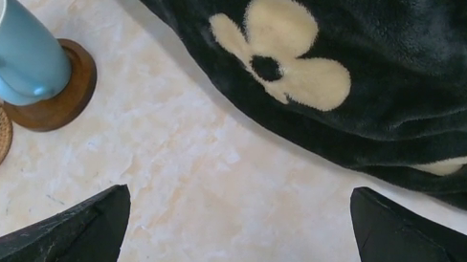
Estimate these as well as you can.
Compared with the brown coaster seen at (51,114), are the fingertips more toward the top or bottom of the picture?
Bottom.
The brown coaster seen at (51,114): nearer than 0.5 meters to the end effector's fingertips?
Yes.
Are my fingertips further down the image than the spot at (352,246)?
No.
